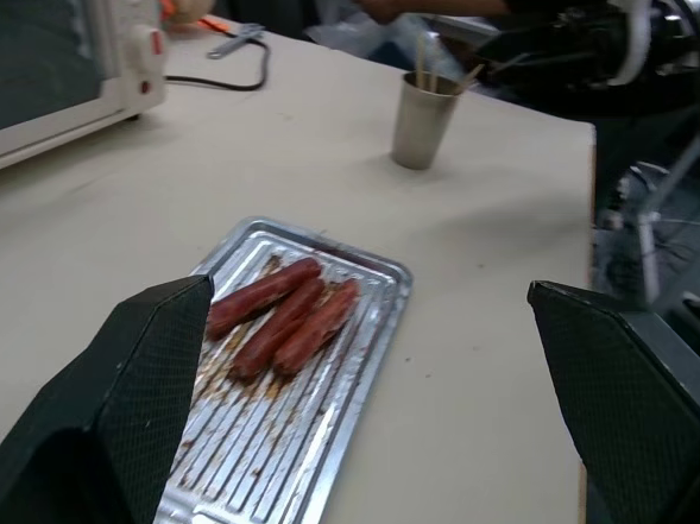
Query: What's the depth to point (216, 246)?
(A) 13 inches
(B) 21 inches
Result: A
Query: Please tell me the depth of point (311, 500) as seen from the camera.
(A) 8 inches
(B) 4 inches
(C) 17 inches
Result: A
Query: I want to know how far point (559, 313) is from the camera.
(A) 4 inches
(B) 2 inches
Result: A
Query: Q: distance between point (311, 500) and point (83, 374)?
(A) 14 inches
(B) 28 inches
(C) 7 inches
(D) 56 inches
Result: C
Query: Does point (229, 251) appear deeper in the image than point (83, 374)?
(A) Yes
(B) No
Result: A
